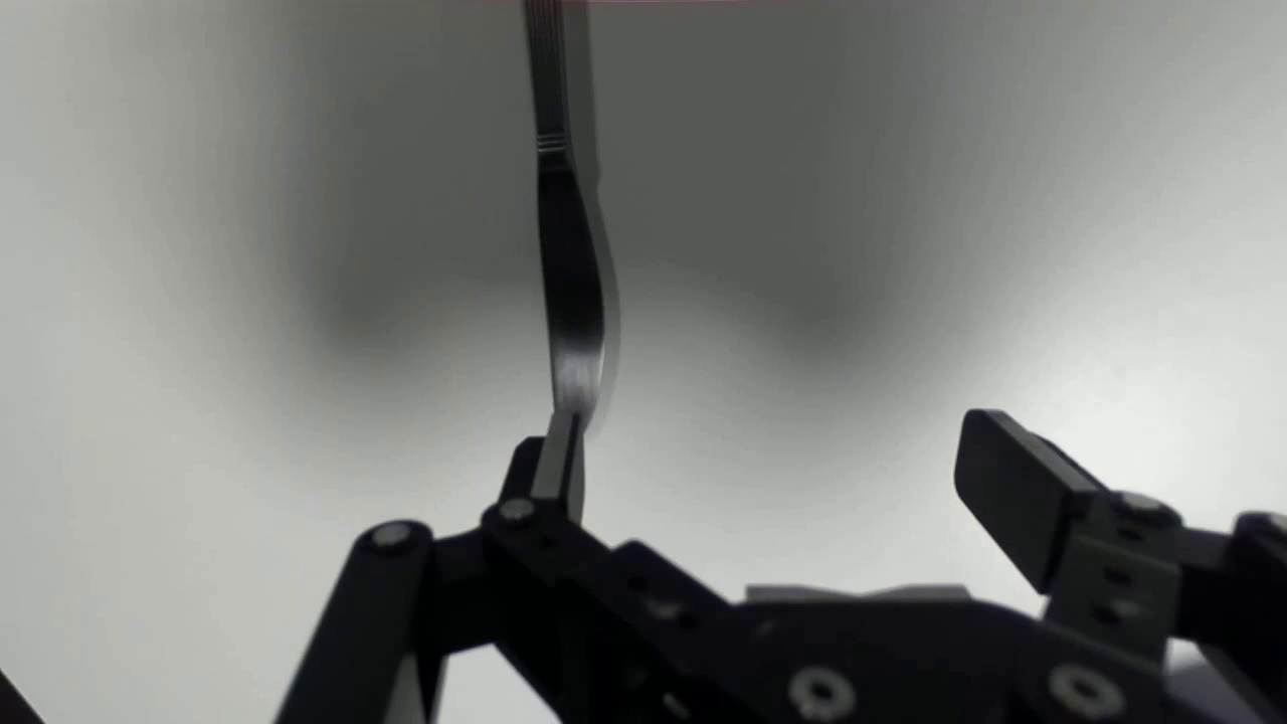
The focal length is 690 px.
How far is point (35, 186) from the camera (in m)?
0.257
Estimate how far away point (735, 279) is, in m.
0.226
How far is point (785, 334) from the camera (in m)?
0.228
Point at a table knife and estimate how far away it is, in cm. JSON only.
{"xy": [570, 273], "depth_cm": 23.0}
